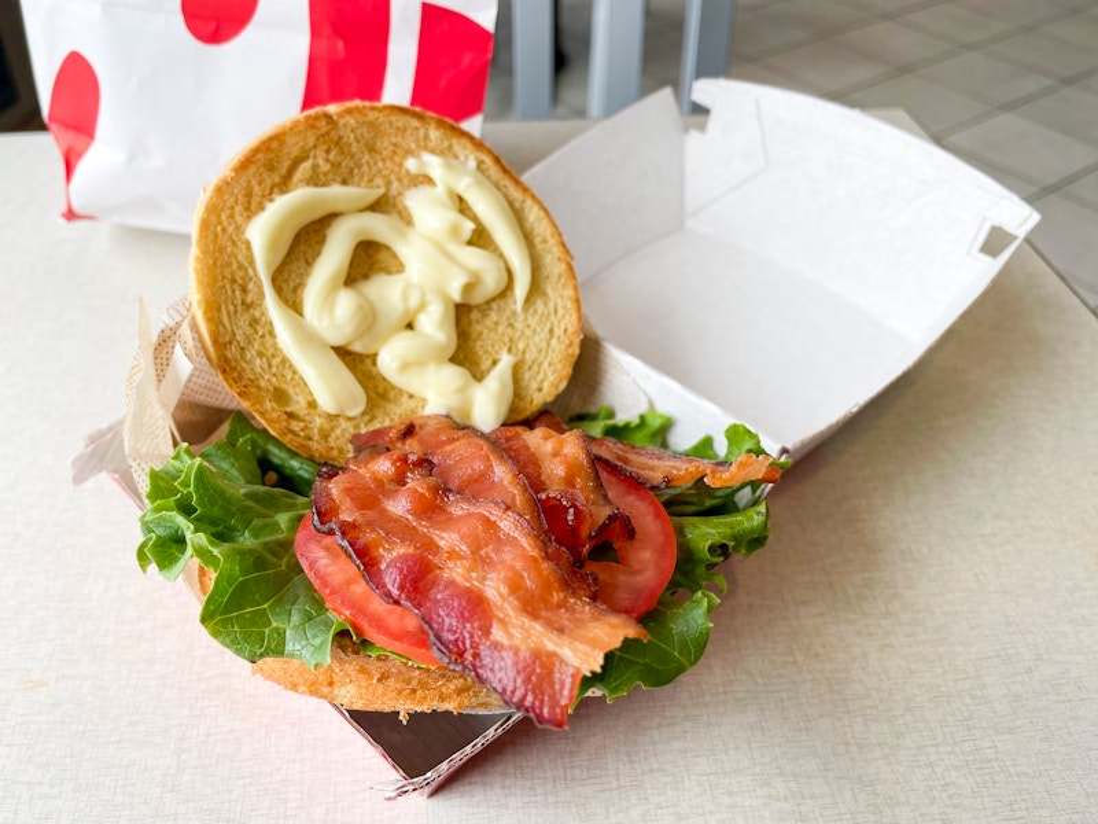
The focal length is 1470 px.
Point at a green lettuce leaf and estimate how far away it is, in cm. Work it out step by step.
Location: (297, 622)
Edges: (143, 540), (752, 551)
Size in pixels = √((752 − 143)² + (551 − 540)²) = 609 px
Physical size ≈ 14.9 cm
Depth = focal length × physical size / size in pixels = 1470 × 14.9 / 609 = 36.0 cm
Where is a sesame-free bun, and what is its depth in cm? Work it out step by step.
Location: (367, 166)
Edges: (194, 243), (578, 306)
Size in pixels = √((578 − 194)² + (306 − 243)²) = 389 px
Physical size ≈ 11.1 cm
Depth = focal length × physical size / size in pixels = 1470 × 11.1 / 389 = 41.9 cm
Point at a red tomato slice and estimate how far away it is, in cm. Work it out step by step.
Location: (358, 596)
Edges: (295, 536), (441, 665)
Size in pixels = √((441 − 295)² + (665 − 536)²) = 195 px
Physical size ≈ 4.5 cm
Depth = focal length × physical size / size in pixels = 1470 × 4.5 / 195 = 33.9 cm
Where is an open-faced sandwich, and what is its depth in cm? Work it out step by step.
Location: (430, 444)
Edges: (238, 158), (611, 696)
Size in pixels = √((611 − 238)² + (696 − 158)²) = 655 px
Physical size ≈ 16.9 cm
Depth = focal length × physical size / size in pixels = 1470 × 16.9 / 655 = 37.9 cm
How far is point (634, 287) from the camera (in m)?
0.521
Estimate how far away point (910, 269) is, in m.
0.500
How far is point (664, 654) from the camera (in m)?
0.343
